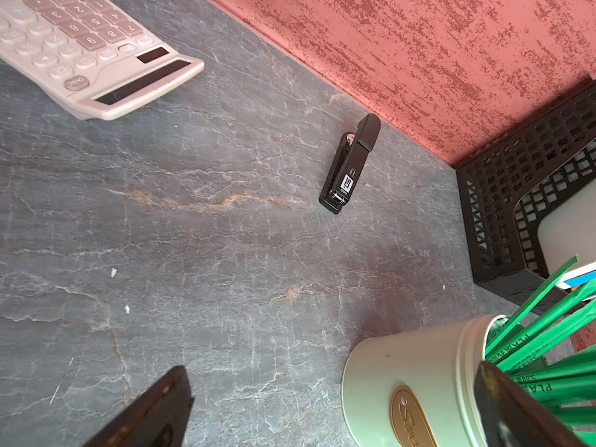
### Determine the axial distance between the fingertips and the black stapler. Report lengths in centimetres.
32.5

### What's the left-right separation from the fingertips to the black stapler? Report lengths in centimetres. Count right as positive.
+3.3

